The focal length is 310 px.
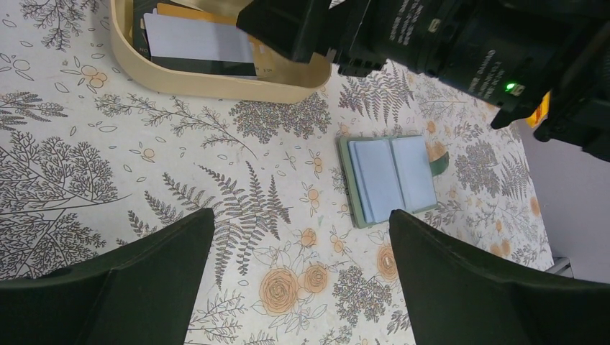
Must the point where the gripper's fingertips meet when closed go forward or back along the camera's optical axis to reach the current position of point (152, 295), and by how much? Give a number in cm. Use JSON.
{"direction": "back", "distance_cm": 6.0}

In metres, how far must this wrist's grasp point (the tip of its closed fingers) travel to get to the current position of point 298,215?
0.154

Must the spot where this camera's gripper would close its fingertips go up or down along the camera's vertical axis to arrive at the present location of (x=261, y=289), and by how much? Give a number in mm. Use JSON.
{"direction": "down", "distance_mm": 79}

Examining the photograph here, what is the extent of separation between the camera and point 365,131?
38.2cm

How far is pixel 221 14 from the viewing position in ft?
0.957

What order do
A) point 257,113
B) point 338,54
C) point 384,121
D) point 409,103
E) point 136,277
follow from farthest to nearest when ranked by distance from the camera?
point 409,103 → point 384,121 → point 257,113 → point 338,54 → point 136,277

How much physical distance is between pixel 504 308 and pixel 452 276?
23mm

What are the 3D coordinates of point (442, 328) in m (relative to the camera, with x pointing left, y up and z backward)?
(-0.042, -0.047, -0.094)

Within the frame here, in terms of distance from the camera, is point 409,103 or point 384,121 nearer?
point 384,121

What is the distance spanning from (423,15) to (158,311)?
0.649 ft

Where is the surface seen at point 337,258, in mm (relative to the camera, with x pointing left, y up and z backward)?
(-32, -85, -319)

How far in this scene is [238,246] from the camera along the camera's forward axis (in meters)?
0.262

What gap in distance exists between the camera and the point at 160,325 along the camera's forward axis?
0.313ft

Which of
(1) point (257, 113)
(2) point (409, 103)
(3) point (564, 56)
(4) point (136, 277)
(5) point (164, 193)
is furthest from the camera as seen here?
(2) point (409, 103)

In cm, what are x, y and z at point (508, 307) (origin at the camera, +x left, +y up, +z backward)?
(-4.2, -2.7, -6.4)

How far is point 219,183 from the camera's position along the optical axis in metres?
0.264

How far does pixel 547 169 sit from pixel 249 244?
2.342 ft

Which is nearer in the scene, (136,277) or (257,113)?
(136,277)

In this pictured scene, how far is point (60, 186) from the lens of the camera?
7.95 inches

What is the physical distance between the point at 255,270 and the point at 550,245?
0.741 meters

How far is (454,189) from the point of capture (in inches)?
18.57

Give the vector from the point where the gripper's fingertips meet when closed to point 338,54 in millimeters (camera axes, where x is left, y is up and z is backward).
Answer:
(-23, 99, -55)

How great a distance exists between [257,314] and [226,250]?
6.0cm

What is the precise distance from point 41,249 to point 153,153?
0.303 ft

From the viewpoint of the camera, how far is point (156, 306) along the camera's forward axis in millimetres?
92

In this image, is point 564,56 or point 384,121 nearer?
point 564,56

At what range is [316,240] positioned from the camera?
30.8cm
